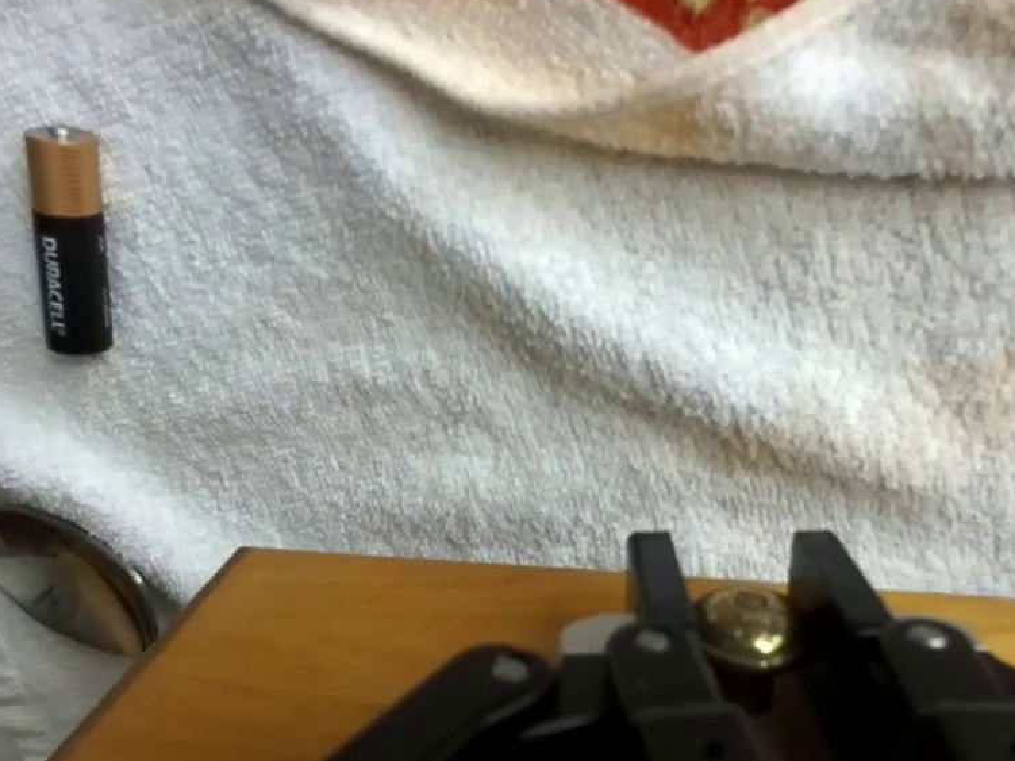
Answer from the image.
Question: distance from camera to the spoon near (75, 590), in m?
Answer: 0.267

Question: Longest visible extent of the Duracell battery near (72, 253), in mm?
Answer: 51

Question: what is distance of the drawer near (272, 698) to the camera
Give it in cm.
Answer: 15.9

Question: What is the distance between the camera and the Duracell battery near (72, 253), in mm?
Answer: 217

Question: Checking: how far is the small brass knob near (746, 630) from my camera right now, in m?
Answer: 0.145

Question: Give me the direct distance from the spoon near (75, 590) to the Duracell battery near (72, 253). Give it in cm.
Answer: 9.7

